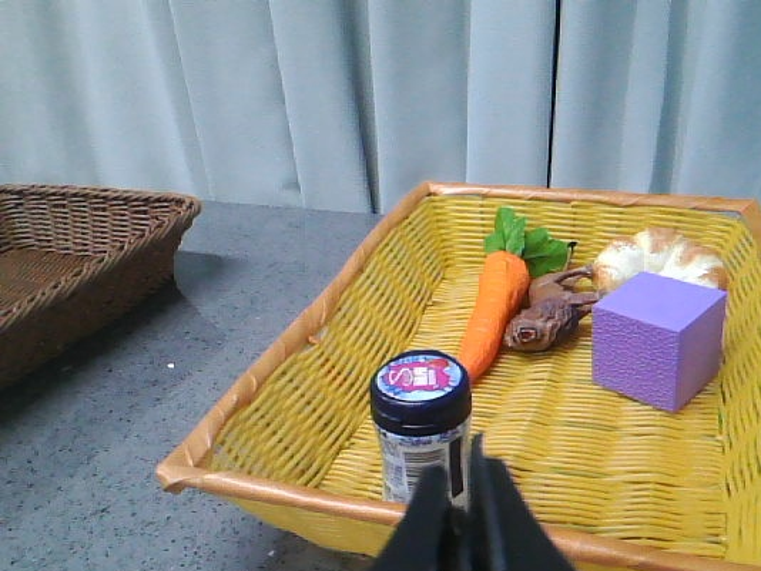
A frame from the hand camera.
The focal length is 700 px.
Input: For my depth test, please say which of the toy carrot at (523, 255) and the purple block at (657, 326) is the farther object.
Output: The toy carrot
Input: Say how far the purple block at (657, 326) is from the yellow basket at (704, 497).
Output: 0.099 m
Input: Which is the far one, the jar at (419, 390) or the yellow basket at (704, 497)?
Output: The yellow basket
Input: Would you say the purple block at (657, 326) is wider than 0.17 m?
Output: No
Input: Judging from the image, how far is the jar at (419, 390) from the toy carrot at (523, 255)?
Output: 0.273 m
